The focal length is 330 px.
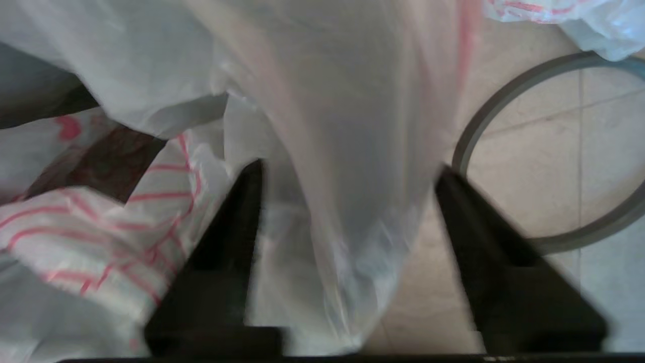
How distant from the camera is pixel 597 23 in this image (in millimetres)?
258

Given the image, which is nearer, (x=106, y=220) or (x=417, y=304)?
(x=106, y=220)

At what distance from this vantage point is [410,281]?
1.522 feet

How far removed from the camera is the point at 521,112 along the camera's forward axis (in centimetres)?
37.2

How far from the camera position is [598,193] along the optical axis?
16.41 inches

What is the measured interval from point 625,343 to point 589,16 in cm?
59.6

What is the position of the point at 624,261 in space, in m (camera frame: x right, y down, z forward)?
(0.437, 0.118, 0.466)

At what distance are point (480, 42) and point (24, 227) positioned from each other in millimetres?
405

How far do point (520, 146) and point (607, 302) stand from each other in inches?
13.23

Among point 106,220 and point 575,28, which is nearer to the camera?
point 106,220

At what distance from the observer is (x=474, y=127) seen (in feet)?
1.253

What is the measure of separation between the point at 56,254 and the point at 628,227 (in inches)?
24.25

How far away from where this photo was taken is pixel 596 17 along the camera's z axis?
25.1cm

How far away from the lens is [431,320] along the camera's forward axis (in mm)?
495

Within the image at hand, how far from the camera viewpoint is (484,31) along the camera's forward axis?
13.22 inches

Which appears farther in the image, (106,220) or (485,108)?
(485,108)

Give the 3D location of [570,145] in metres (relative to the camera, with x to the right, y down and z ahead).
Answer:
(0.298, -0.044, 0.388)
